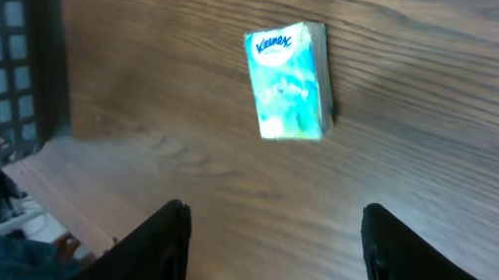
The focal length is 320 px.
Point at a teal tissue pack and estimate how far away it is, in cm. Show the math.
Position in the image: (287, 51)
Endpoints: (284, 27), (295, 138)
Size in the image = √((295 - 284)² + (138 - 27)²) = 112 px
True size ≈ 7.3 cm
Depth = focal length × true size / size in the image = 320 × 7.3 / 112 = 20.9 cm
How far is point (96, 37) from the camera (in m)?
0.363
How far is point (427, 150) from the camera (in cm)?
19.6
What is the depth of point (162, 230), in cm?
7.4
